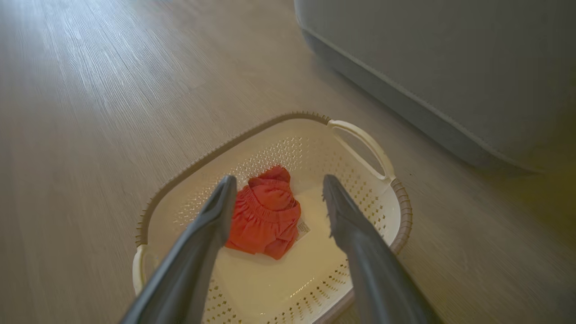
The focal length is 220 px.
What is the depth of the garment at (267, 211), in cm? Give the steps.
True size ≈ 14.5 cm
Endpoints: (259, 252), (278, 166)
Apparent size = √((278 − 259)² + (252 − 166)²) = 88 px
Depth = focal length × true size / apparent size = 220 × 14.5 / 88 = 36.2 cm
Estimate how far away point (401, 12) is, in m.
0.307
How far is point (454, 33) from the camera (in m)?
0.270
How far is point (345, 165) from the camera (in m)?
0.338
